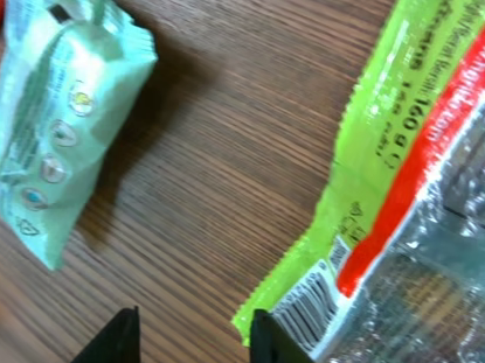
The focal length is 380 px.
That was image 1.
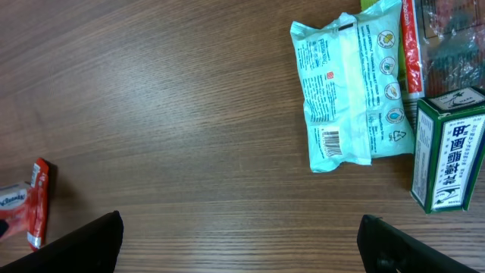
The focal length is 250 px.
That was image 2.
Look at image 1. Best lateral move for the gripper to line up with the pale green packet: left.
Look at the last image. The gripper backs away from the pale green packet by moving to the left.
